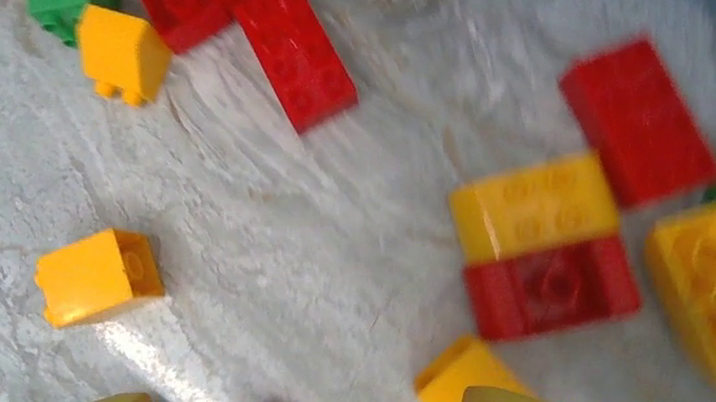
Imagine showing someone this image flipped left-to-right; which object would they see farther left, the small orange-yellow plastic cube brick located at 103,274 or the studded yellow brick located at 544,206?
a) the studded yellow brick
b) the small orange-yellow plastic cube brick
a
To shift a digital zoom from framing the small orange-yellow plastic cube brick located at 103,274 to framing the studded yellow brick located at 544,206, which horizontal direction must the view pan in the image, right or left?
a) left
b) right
b
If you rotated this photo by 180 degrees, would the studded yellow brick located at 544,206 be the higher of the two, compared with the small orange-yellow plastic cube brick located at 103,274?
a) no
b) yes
a
